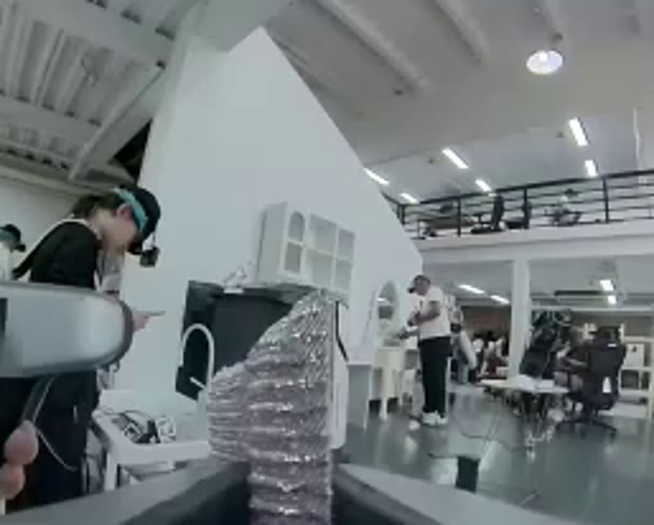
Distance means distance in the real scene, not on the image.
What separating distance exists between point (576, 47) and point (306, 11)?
440.7cm

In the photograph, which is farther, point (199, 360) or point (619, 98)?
point (619, 98)

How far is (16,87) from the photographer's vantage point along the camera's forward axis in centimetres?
248.0

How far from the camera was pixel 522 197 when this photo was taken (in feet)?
20.411

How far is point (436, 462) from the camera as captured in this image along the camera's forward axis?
2.558 metres

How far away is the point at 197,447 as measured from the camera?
97.9 centimetres

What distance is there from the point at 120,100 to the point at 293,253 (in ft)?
5.985

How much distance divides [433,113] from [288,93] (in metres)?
4.344

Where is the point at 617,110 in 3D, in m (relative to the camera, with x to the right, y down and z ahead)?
(4.567, -2.367, 5.120)

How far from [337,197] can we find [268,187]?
0.903 metres

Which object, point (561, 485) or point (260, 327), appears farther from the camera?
point (561, 485)

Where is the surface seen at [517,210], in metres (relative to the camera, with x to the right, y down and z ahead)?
(3.316, -0.909, 6.354)

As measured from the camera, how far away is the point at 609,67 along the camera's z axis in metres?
5.062

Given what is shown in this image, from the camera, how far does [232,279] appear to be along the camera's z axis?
1.753 metres

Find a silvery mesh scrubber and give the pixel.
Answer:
(278, 460)

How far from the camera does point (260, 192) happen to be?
3.094m

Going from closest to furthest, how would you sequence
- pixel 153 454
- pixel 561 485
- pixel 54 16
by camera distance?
pixel 153 454
pixel 54 16
pixel 561 485

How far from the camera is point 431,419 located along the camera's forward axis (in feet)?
12.570
